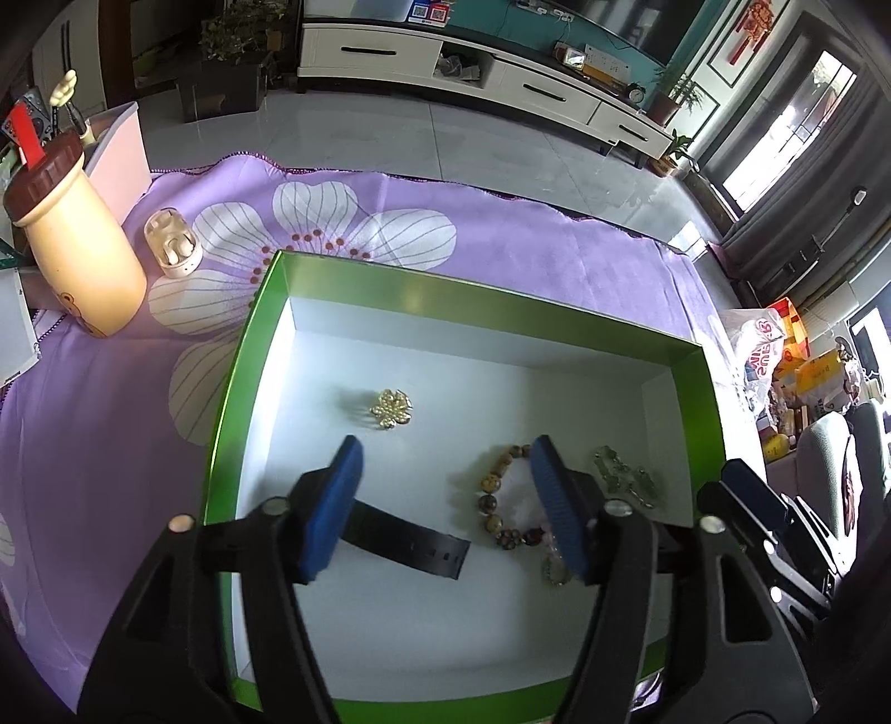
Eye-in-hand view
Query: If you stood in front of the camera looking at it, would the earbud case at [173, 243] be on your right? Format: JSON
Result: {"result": "yes"}
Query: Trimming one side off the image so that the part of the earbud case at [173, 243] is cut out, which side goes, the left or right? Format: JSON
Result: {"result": "left"}
